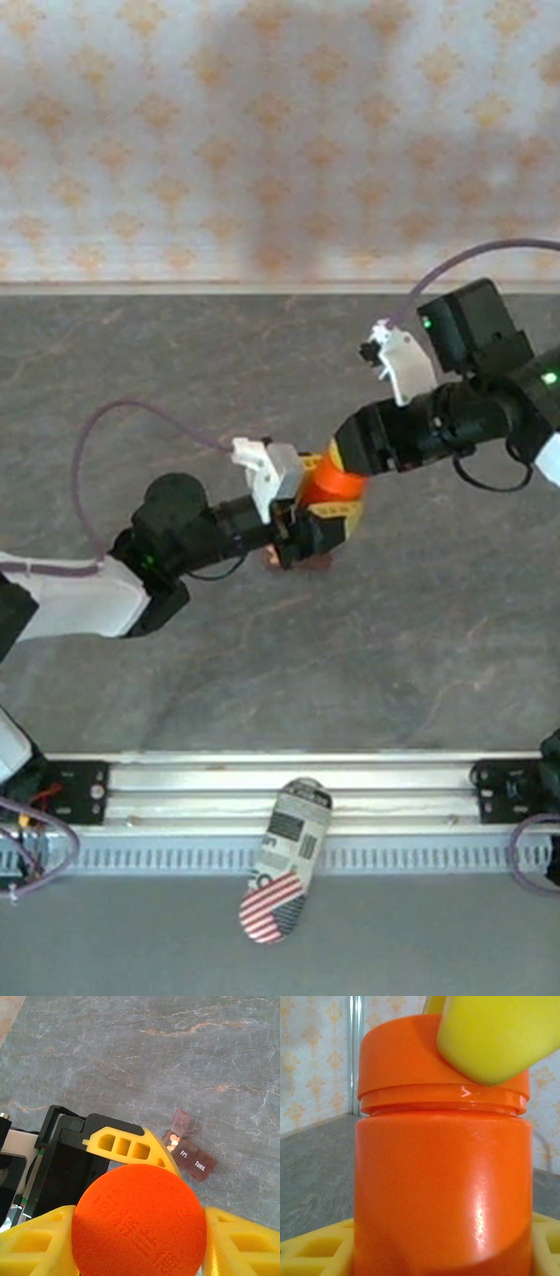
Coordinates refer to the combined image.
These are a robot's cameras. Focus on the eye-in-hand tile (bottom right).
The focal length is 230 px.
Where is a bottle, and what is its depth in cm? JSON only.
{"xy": [443, 1171], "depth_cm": 5.2}
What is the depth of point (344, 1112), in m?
0.767
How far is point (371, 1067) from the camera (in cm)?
5.9
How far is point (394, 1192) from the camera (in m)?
0.054
